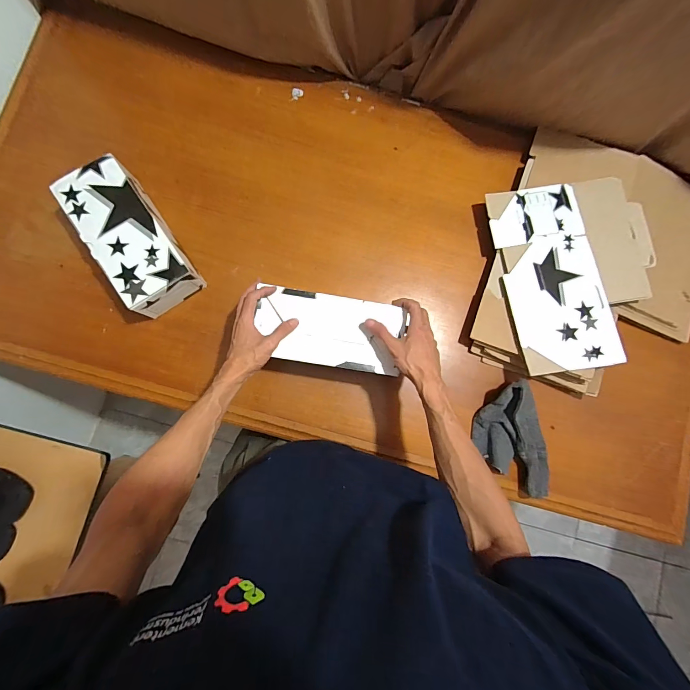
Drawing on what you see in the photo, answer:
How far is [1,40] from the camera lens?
72.9 cm

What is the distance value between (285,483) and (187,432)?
0.15 meters

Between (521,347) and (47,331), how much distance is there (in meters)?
0.88

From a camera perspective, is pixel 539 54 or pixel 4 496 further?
pixel 4 496

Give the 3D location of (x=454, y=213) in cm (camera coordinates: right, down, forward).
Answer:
(23.2, -27.7, 72.3)

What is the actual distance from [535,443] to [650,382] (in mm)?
291

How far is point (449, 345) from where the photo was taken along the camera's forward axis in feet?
2.30

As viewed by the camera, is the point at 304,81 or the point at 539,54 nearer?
the point at 539,54

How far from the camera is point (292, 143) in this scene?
70.1 centimetres

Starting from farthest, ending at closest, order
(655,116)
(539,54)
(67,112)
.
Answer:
(67,112)
(655,116)
(539,54)

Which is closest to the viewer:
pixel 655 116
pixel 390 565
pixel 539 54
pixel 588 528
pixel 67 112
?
pixel 390 565

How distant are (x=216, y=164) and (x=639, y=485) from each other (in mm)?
1073

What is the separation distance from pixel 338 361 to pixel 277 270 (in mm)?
242

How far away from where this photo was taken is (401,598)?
0.21 m

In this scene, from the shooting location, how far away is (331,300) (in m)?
0.58

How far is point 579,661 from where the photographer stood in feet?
0.67

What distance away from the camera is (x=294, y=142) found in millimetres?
702

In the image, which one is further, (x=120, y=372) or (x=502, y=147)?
(x=502, y=147)

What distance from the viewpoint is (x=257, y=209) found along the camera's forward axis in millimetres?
693

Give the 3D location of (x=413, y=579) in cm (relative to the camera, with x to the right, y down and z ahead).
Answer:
(4.5, 15.5, 22.6)

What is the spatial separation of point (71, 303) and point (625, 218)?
108.5cm

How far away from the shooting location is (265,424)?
25.81 inches

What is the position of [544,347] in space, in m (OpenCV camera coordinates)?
(0.369, 0.005, 0.632)
